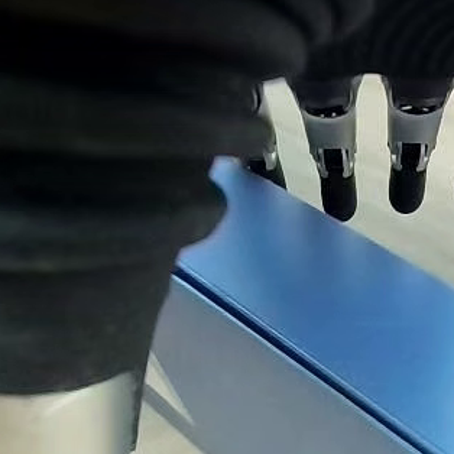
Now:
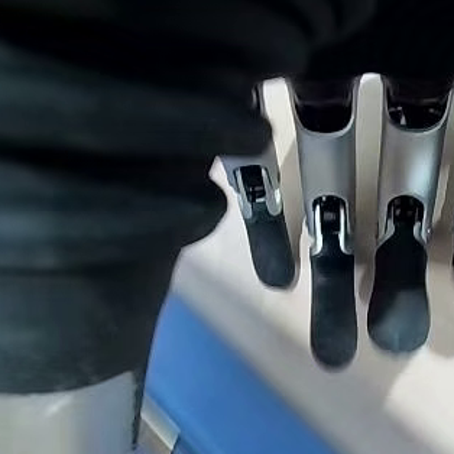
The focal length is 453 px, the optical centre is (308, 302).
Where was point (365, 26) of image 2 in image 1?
on the gripper
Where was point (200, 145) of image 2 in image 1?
on the gripper
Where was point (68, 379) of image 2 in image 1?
on the gripper
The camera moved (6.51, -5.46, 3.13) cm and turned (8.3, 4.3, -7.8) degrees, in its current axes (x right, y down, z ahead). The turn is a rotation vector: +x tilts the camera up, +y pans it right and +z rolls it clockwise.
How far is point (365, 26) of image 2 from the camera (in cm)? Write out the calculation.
Match in image 1: it moves with the camera, so can't triangulate
Depth ≈ 6.8 cm
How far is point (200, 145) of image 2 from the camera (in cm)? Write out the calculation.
Match in image 1: it moves with the camera, so can't triangulate
Depth ≈ 5.8 cm
